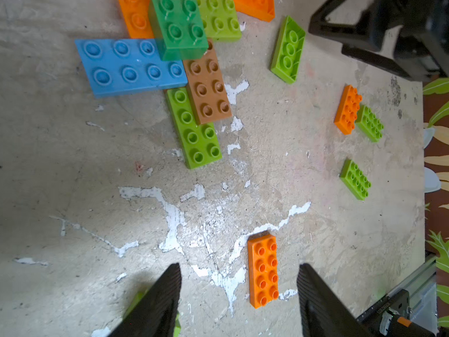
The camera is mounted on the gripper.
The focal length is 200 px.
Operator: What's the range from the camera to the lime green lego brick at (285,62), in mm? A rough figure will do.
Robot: 228
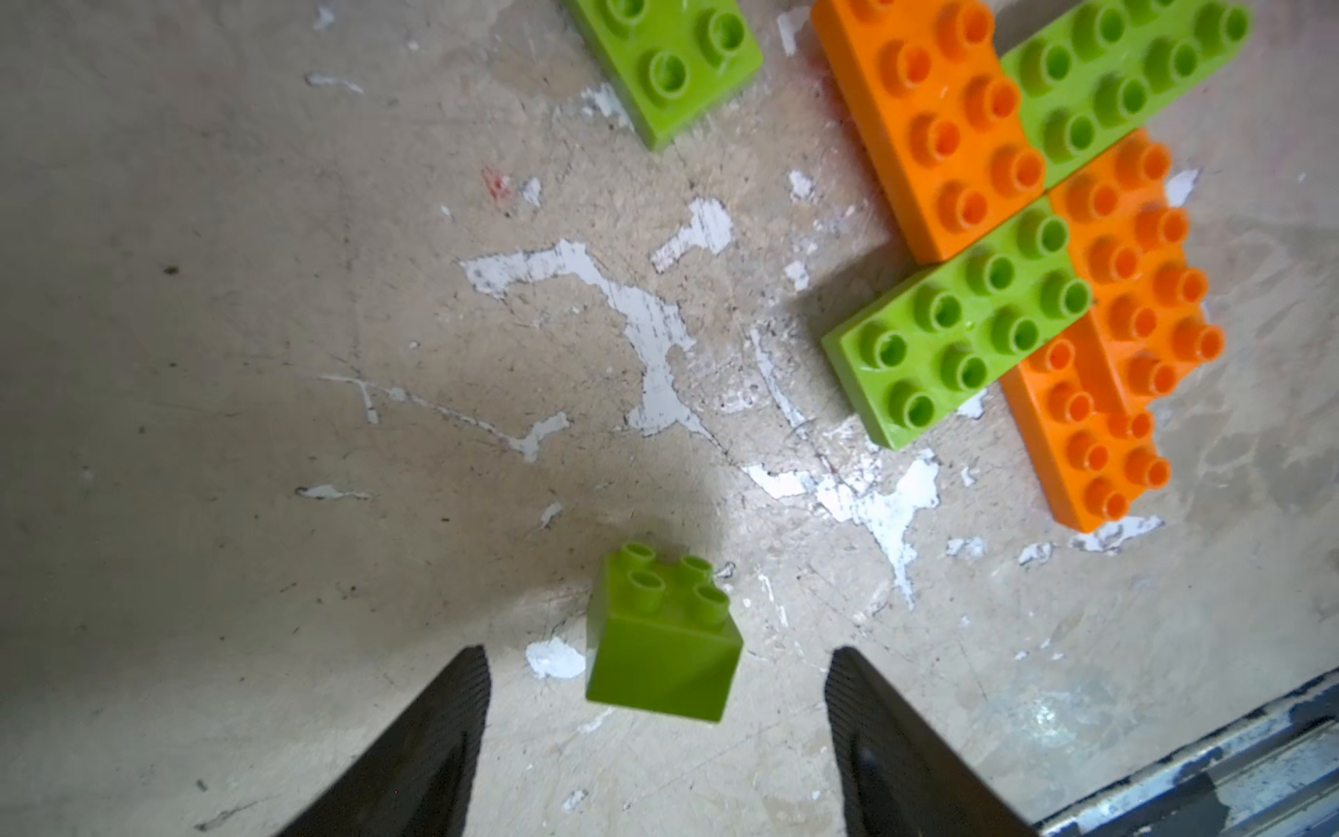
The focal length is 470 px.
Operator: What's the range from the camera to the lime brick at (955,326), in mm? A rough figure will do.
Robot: 114
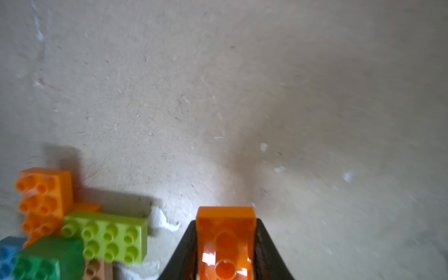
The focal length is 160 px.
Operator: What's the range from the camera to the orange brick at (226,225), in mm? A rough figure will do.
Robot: 82
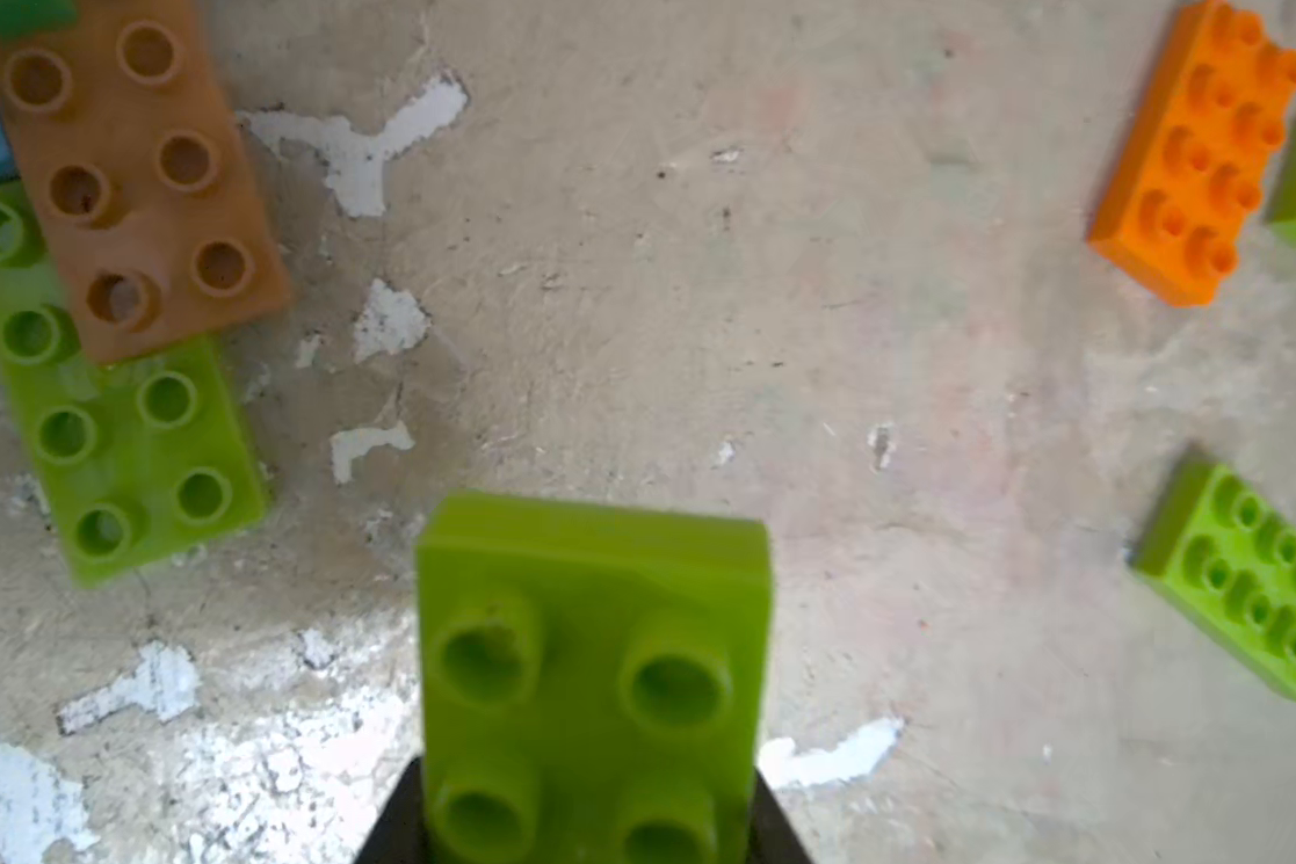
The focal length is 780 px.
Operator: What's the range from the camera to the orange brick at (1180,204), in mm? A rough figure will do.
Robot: 181
